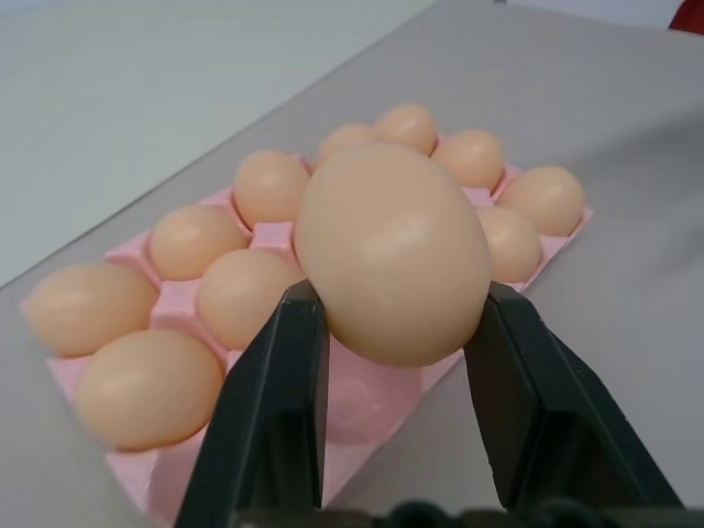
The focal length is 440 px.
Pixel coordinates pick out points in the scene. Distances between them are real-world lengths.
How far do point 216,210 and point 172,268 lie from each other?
0.108 feet

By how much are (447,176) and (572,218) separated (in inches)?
5.53

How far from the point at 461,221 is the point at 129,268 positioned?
0.487 feet

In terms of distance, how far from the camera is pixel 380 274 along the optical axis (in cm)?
7.8

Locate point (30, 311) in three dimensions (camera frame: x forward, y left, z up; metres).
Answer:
(0.155, 0.118, -0.016)

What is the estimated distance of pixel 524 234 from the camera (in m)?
0.176

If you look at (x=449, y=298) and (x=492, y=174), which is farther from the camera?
(x=492, y=174)

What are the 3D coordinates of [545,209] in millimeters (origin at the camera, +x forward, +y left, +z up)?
(202, -90, 27)

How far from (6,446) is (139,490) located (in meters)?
0.078

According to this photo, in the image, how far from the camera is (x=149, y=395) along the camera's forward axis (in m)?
0.131

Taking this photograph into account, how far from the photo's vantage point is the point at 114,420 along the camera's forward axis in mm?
127

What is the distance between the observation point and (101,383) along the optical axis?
127 mm

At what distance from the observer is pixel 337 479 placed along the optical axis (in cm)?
11.8

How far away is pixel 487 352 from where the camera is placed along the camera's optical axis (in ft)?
0.265

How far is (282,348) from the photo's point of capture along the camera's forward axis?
70mm

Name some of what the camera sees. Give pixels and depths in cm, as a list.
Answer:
- bare pink cup (367, 402): 13.7 cm

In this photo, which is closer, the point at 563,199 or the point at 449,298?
the point at 449,298

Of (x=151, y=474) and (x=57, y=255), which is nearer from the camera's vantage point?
(x=151, y=474)
